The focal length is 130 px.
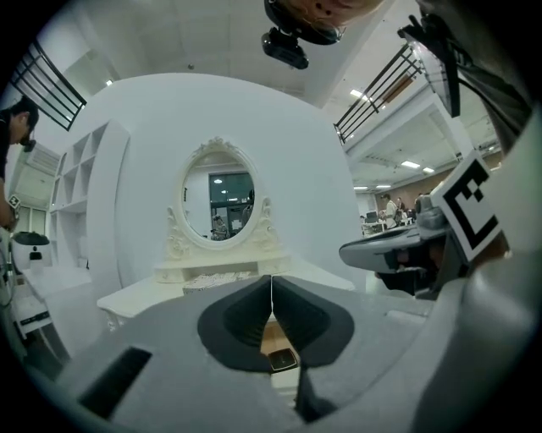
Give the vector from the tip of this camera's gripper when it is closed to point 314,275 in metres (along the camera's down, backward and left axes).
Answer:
(0.219, -0.414, -0.178)

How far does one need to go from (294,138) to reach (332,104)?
4652 mm

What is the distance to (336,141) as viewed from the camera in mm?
1003

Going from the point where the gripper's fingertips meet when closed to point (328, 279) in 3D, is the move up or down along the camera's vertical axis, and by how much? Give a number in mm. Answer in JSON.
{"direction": "down", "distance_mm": 208}

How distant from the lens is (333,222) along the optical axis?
862 millimetres

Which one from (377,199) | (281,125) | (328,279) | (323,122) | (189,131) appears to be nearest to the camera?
(328,279)

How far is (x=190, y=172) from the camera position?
720 mm

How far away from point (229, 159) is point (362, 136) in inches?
134.41

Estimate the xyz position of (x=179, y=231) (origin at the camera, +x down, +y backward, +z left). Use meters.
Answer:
(0.095, -0.628, 0.536)

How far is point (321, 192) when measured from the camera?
880 mm

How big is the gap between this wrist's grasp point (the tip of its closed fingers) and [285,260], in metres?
0.54

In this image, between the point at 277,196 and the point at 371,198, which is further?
the point at 371,198

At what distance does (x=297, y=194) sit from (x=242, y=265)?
1.830ft

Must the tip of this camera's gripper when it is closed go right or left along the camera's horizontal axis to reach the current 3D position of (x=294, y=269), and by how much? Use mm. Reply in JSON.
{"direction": "right", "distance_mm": 105}

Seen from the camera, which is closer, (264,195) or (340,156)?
(264,195)

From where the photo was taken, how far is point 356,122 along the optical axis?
2.89 m

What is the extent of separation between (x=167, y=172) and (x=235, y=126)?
0.58 m

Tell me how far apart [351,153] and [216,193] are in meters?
3.90

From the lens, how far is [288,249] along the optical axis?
0.77 metres

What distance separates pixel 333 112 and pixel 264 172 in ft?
16.11

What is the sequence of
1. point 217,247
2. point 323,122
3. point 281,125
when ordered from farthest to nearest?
point 323,122, point 281,125, point 217,247

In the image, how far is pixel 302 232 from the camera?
2.641ft

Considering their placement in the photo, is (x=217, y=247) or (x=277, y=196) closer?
(x=217, y=247)

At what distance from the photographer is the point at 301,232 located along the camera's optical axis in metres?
0.80

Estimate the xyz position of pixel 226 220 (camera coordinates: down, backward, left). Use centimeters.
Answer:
(3.4, -74.4, 28.2)

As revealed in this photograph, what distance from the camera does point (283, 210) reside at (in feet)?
2.64

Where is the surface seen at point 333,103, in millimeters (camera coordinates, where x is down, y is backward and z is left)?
(-3980, -3431, -2147)
